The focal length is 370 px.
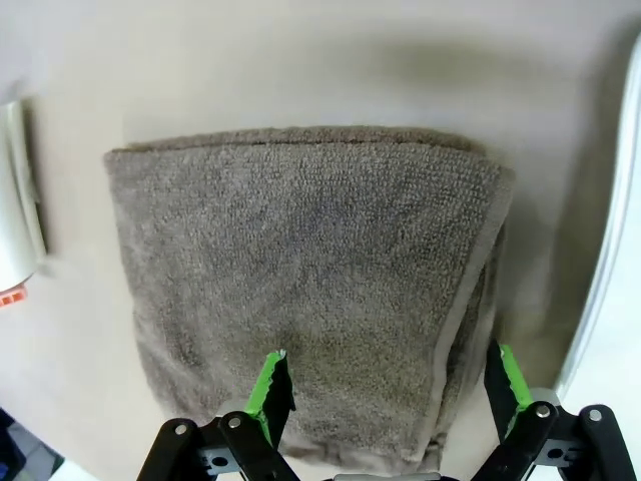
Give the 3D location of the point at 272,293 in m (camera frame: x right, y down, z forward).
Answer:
(-0.017, 0.017, 0.144)

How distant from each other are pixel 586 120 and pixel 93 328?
0.939 ft

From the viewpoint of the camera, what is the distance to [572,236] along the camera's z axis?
0.113 metres

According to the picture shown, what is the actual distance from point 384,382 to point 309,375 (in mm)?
34

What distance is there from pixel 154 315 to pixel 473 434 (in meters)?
0.169

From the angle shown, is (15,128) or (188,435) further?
(15,128)

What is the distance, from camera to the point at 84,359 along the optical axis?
0.231 meters

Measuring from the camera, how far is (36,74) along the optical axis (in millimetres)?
155

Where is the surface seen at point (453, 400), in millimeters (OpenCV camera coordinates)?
(59, 64, 141)

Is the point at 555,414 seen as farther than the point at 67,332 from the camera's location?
No

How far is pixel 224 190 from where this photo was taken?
0.423ft

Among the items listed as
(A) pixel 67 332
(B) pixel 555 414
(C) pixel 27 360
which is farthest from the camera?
(C) pixel 27 360

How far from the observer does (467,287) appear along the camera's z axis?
0.370ft

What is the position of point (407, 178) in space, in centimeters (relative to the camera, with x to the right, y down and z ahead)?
(2.7, -2.2, 10.5)

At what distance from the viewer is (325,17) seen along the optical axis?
0.111 m

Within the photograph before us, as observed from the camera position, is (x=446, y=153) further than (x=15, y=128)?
No

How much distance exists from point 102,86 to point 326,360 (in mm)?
167

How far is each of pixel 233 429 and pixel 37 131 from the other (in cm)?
20.7

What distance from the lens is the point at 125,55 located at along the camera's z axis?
0.448 feet

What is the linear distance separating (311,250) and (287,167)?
3.1 centimetres

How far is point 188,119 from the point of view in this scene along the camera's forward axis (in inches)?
5.50

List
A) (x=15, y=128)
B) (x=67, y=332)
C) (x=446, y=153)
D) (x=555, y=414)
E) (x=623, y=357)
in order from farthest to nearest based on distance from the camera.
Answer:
(x=67, y=332) → (x=15, y=128) → (x=623, y=357) → (x=446, y=153) → (x=555, y=414)

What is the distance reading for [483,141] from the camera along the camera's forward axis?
113 millimetres
